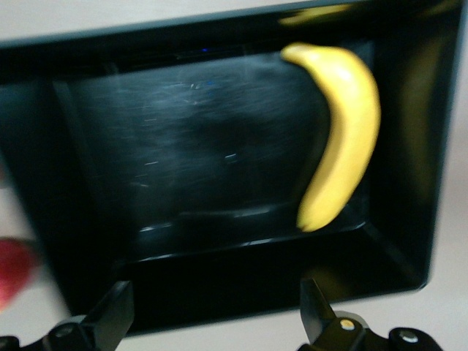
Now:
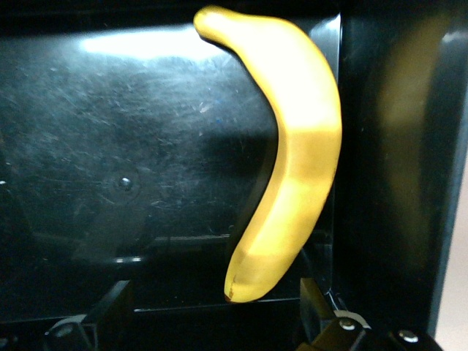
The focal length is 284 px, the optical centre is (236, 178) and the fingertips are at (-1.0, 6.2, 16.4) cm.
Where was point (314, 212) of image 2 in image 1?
[362, 165]
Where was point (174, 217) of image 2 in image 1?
[265, 177]
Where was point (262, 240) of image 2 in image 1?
[329, 185]
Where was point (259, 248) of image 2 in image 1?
[327, 191]
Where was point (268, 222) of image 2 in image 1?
[334, 173]
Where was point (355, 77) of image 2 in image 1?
[385, 80]
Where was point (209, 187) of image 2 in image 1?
[288, 156]
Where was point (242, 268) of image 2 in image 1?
[315, 206]
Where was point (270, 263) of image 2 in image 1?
[333, 201]
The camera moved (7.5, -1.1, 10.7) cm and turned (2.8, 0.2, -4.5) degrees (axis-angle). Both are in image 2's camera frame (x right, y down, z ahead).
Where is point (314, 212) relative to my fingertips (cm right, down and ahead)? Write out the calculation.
Match in image 1: (362, 165)
Lens distortion: small
With the camera's turn undone = (362, 165) rotated by (-2.8, -0.2, 4.5) degrees = (361, 189)
Parallax in x = 361 - 314 = 47 px
Pixels from centre = 361 - 236 = 125 px
Depth = (focal length · move right - pixels from centre · move ahead) / parallax = (284 · 7.5 - 125 · 10.7) / 47 = (2130 - 1337.5) / 47 = 792.5 / 47 = 16.9 cm
Right of the camera = (x - centre x) · depth / focal length = (314 - 236) · 16.9 / 284 = 4.6 cm
Down from the camera = (y - centre y) · depth / focal length = (212 - 178) · 16.9 / 284 = 2.0 cm
Offset = (right, down, depth) - fingertips = (4.6, 2.0, 16.9) - (-1.0, 6.2, 16.4) = (5.6, -4.2, 0.5) cm
Between the fingers? no
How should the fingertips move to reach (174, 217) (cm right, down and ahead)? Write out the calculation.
Match in image 1: (265, 177)
Lens distortion: small
With the camera's turn undone = (265, 177) rotated by (-2.8, -0.2, 4.5) degrees = (263, 193)
Parallax in x = 263 - 174 = 89 px
Pixels from centre = 263 - 236 = 27 px
Depth = (focal length · move right - pixels from centre · move ahead) / parallax = (284 · 7.5 - 27 · 10.7) / 89 = (2130 - 288.9) / 89 = 1841.1 / 89 = 20.7 cm
Right of the camera = (x - centre x) · depth / focal length = (174 - 236) · 20.7 / 284 = -4.5 cm
Down from the camera = (y - centre y) · depth / focal length = (217 - 178) · 20.7 / 284 = 2.8 cm
Offset = (right, down, depth) - fingertips = (-4.5, 2.8, 20.7) - (-1.0, 6.2, 16.4) = (-3.5, -3.4, 4.3) cm
Between the fingers? no
